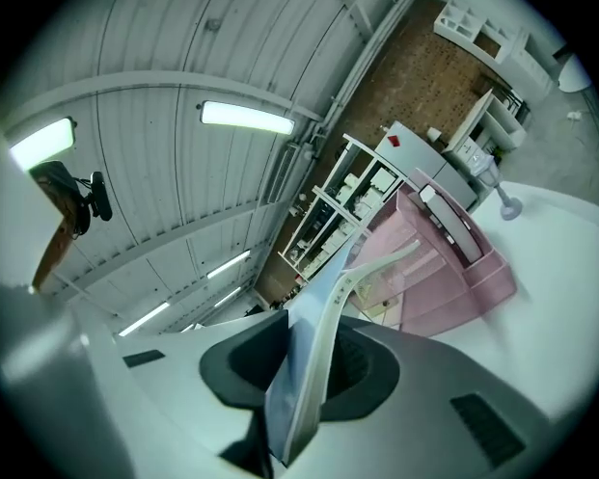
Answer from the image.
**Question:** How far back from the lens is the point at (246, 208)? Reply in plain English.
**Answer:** Depth: 2.74 meters.

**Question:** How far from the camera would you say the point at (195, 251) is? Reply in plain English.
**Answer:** It's roughly 2.50 meters from the lens.

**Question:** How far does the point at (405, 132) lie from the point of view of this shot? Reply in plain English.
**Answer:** I'd say 1.34 meters.

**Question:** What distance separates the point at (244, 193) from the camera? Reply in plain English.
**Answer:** Approximately 2.56 meters.

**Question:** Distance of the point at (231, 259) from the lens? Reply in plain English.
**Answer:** Maybe 3.22 meters.

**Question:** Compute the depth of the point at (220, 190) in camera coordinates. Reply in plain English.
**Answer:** It's about 2.07 meters away.

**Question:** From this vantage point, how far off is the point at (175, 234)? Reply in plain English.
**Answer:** 1.77 meters.

